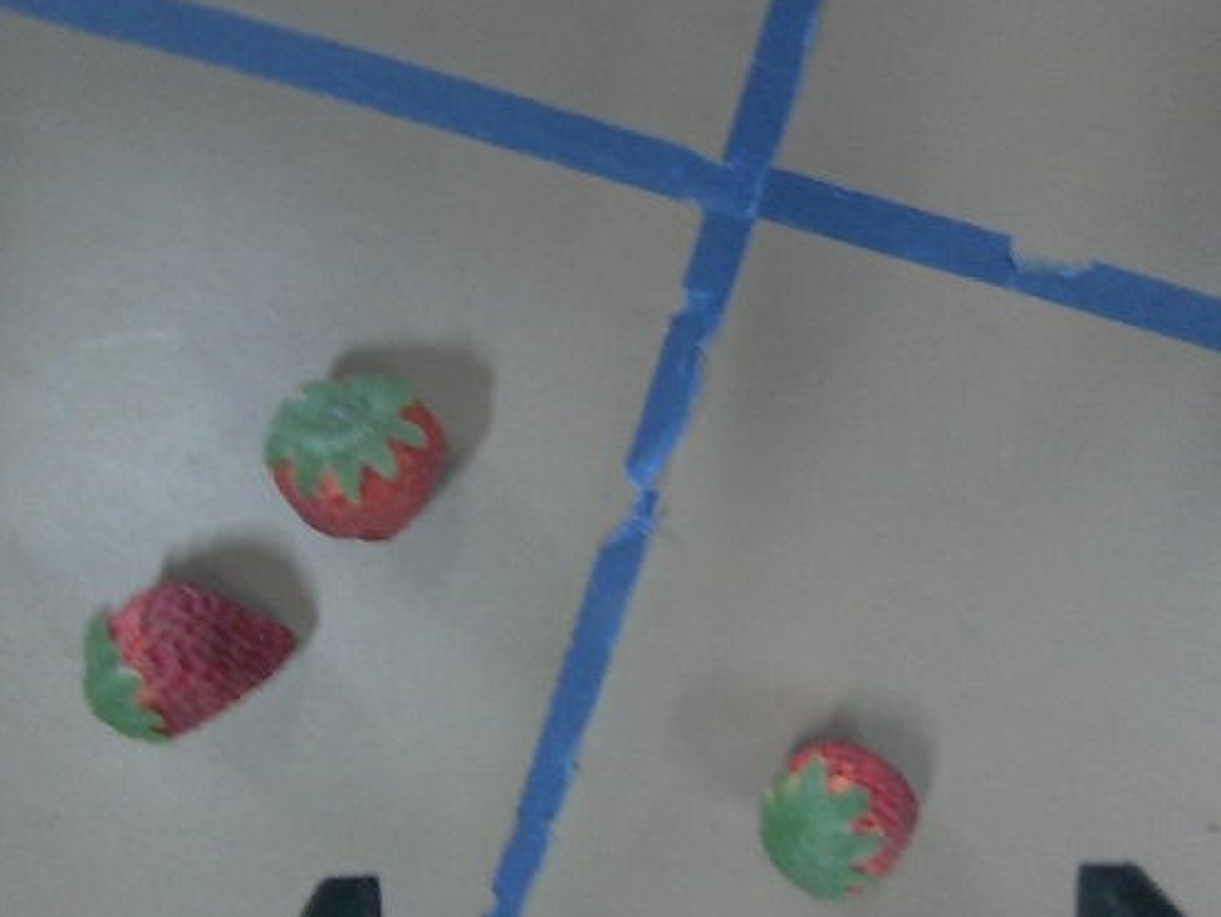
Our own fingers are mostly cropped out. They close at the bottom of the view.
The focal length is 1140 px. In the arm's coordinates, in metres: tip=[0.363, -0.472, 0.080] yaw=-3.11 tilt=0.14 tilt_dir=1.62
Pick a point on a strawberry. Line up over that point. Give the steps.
Strawberry: pixel (177, 653)
Spot straight below the gripper: (694, 652)
Offset right in the image: about -0.100 m
Offset up in the image: about 0.014 m
Image right, in the arm's axes = (cos(yaw), sin(yaw)) = (cos(-3.11), sin(-3.11)) = (-1.000, -0.032)
Image up, in the arm's axes = (-sin(yaw), cos(yaw)) = (0.032, -1.000)
Move = offset right * image right + offset up * image up = -0.100 * (-1.000, -0.032) + 0.014 * (0.032, -1.000) = (0.100, -0.011) m
Target = tip + move = (0.363, -0.472) + (0.100, -0.011) = (0.463, -0.483) m
Distance to move = sqrt(0.100^2 + (-0.011)^2) = 0.101 m
Already lined up (within 0.02 m)? 0.101 >= 0.02, so no
